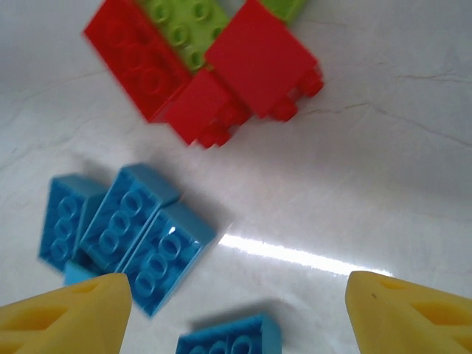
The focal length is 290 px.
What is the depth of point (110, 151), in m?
0.192
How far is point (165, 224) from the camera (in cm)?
16.1
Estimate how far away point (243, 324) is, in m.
0.162
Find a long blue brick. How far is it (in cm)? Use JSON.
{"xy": [76, 195], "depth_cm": 18.1}
